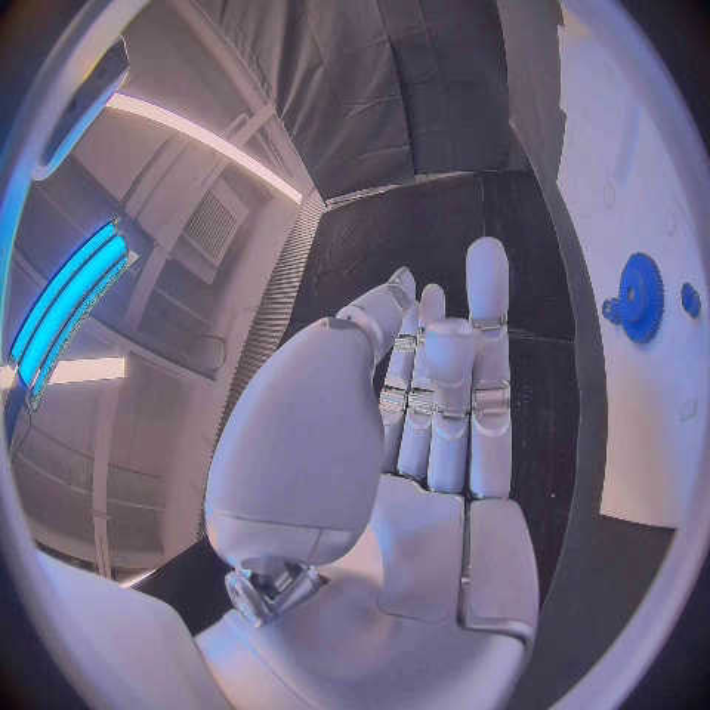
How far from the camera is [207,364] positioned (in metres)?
1.251

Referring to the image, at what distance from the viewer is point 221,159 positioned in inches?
38.20

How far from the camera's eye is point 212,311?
1377 millimetres

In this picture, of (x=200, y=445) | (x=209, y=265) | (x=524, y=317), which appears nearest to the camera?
(x=524, y=317)

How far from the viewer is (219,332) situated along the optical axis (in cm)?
131.7

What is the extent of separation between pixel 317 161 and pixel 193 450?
1780 millimetres

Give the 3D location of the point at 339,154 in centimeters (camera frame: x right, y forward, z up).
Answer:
(-11.4, 96.8, 97.2)

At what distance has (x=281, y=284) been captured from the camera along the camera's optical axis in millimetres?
1191

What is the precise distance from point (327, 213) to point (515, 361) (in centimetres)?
129.6

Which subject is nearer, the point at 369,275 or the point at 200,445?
the point at 369,275

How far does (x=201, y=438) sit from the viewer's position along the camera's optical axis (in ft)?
3.639

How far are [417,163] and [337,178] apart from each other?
1.666ft

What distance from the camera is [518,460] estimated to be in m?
0.477

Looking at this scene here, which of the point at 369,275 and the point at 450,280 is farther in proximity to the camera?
the point at 369,275

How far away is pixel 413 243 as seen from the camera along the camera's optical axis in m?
0.854

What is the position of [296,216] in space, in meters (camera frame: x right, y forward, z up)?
(-0.504, 1.441, 0.917)

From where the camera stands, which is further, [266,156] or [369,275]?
[266,156]

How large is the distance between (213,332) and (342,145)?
1406mm

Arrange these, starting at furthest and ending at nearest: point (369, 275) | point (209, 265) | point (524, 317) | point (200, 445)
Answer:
point (209, 265)
point (200, 445)
point (369, 275)
point (524, 317)

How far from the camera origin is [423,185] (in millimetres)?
958

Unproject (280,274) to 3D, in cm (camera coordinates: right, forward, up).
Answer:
(-52.1, 123.8, 44.2)

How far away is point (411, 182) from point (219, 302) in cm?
159.7

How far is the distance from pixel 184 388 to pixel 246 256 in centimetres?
100.2
